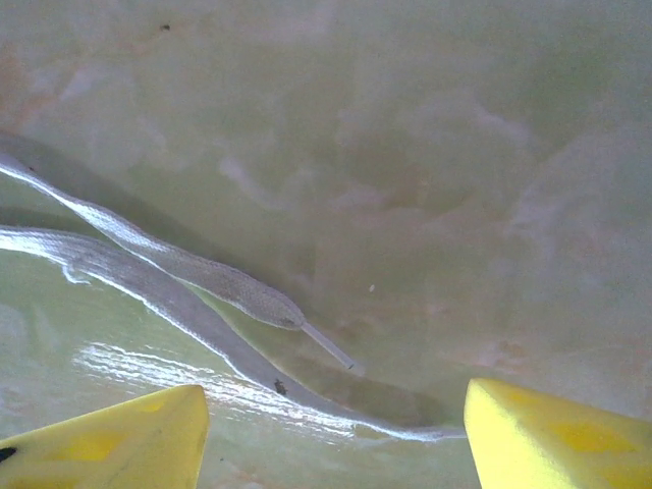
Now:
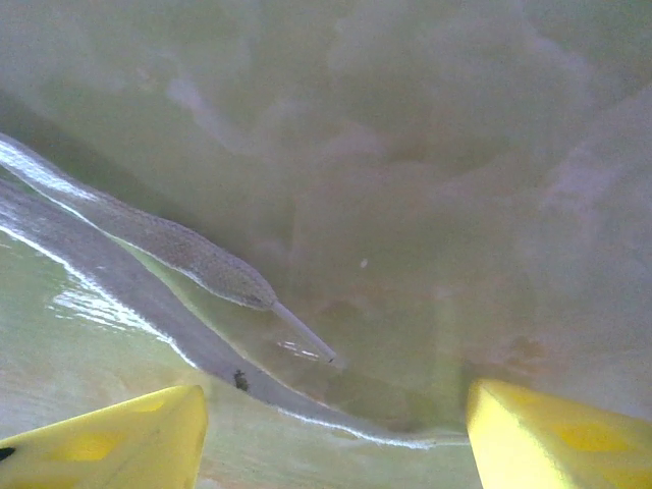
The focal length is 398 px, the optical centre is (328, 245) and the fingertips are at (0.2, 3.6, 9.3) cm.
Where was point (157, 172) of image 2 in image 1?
[212, 228]
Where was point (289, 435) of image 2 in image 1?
[320, 437]
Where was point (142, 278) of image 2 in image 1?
[200, 309]
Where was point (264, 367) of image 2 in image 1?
[297, 378]
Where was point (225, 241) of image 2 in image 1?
[264, 277]
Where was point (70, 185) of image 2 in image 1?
[149, 241]
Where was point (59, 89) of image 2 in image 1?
[141, 172]
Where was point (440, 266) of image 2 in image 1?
[432, 287]
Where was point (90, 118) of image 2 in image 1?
[163, 191]
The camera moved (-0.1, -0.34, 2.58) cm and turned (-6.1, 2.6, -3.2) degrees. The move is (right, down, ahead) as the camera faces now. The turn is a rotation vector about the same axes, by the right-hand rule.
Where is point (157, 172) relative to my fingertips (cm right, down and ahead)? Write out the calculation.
Match in image 1: (212, 228)
Lens distortion: small
Corrected for the turn = (212, 228) rotated by (6.1, -2.6, 3.2) degrees = (193, 177)
Disparity in x = 193 - 157 = 36 px
Pixels from centre = 193 - 328 = -135 px
Depth = (focal length × move right - pixels from centre × move ahead) / disparity = (398 × (-0.1) - (-135) × 2.58) / 36 = (-39.8 - (-348.3)) / 36 = 308.5 / 36 = 8.6 cm
Right of the camera = (x - centre x) × depth / focal length = (157 - 328) × 8.6 / 398 = -3.7 cm
Down from the camera = (y - centre y) × depth / focal length = (172 - 245) × 8.6 / 398 = -1.6 cm
Offset = (right, down, depth) - fingertips = (-3.7, -1.6, 8.6) - (0.2, 3.6, 9.3) = (-3.9, -5.2, -0.7) cm
Between the fingers? no
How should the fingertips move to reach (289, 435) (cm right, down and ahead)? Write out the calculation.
Match in image 1: (320, 437)
Lens distortion: small
Corrected for the turn = (320, 437) rotated by (6.1, -2.6, 3.2) degrees = (294, 386)
Disparity in y = 386 - 435 = -49 px
Pixels from centre = 386 - 245 = 141 px
Depth = (focal length × move down - pixels from centre × move ahead) / disparity = (398 × (-0.34) - 141 × 2.58) / (-49) = (-135.32 - 363.78) / (-49) = -499.1 / (-49) = 10.2 cm
Right of the camera = (x - centre x) × depth / focal length = (289 - 328) × 10.2 / 398 = -1.0 cm
Down from the camera = (y - centre y) × depth / focal length = (435 - 245) × 10.2 / 398 = 4.9 cm
Offset = (right, down, depth) - fingertips = (-1.0, 4.9, 10.2) - (0.2, 3.6, 9.3) = (-1.2, 1.3, 0.9) cm
Between the fingers? maybe
